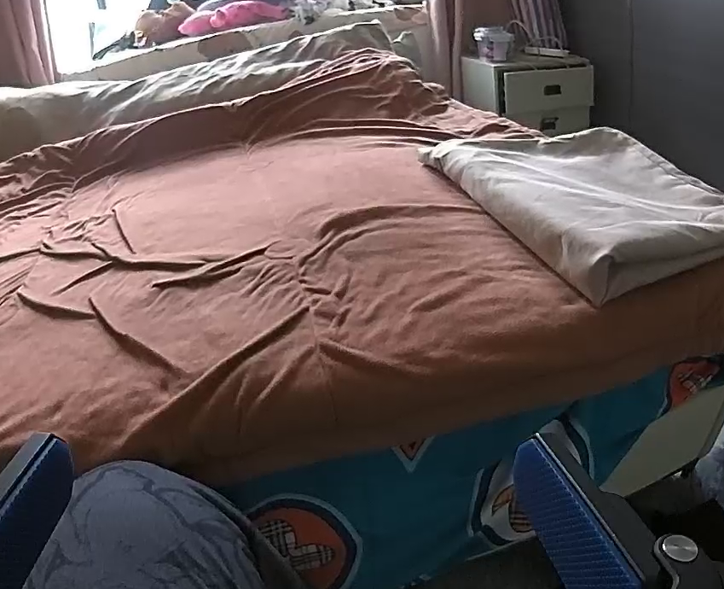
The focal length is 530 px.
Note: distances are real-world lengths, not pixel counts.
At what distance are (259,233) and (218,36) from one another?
107.3cm

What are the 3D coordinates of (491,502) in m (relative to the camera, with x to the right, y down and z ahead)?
(0.119, 0.182, 0.447)

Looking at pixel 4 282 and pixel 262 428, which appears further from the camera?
pixel 4 282

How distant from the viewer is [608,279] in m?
0.406

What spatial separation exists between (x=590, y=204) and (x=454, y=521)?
31.3 centimetres

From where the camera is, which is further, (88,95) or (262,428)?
(88,95)

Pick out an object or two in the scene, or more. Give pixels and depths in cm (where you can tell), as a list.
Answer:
- white nightstand (526, 84)
- brown duvet (217, 265): 49.1 cm
- folded beige cloth (599, 208): 46.9 cm

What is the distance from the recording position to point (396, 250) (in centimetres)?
50.3

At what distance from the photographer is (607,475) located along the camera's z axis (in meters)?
0.516

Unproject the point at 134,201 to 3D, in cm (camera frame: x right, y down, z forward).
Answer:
(-31.5, -13.1, 70.2)

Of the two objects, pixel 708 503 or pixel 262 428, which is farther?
pixel 708 503

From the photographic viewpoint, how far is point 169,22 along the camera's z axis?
4.835 feet

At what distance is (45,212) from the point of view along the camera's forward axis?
73.1cm

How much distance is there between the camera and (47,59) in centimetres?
132.1

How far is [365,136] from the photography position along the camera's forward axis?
0.849m

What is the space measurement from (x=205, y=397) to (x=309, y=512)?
0.131 m

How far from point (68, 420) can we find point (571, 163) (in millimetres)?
592

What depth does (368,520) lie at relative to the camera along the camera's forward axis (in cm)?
42.0
